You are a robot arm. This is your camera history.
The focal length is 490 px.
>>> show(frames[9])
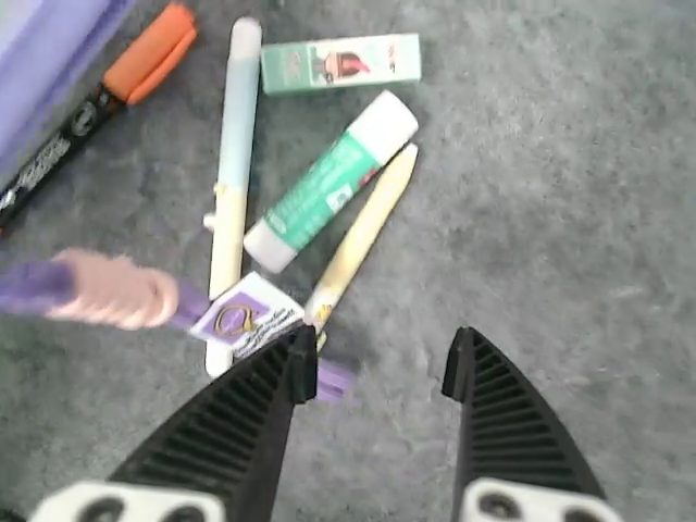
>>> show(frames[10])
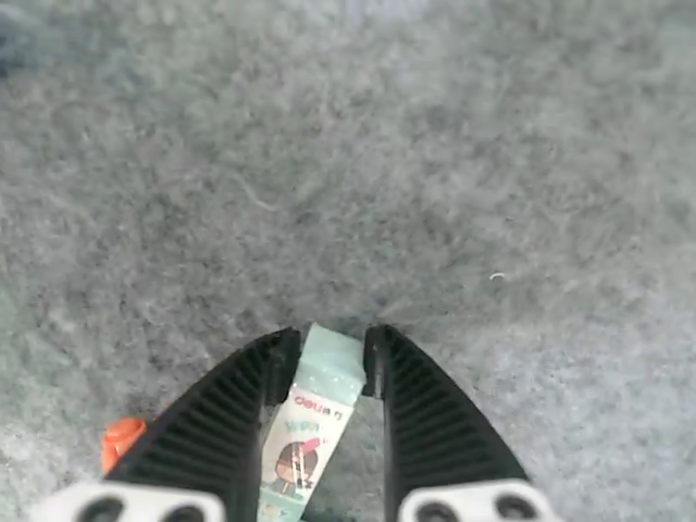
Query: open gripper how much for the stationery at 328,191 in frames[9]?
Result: 19 mm
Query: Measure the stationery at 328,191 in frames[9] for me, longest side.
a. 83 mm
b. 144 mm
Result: a.
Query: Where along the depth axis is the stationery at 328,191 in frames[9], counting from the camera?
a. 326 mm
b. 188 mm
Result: b.
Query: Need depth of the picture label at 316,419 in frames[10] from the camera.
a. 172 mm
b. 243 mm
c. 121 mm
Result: c.
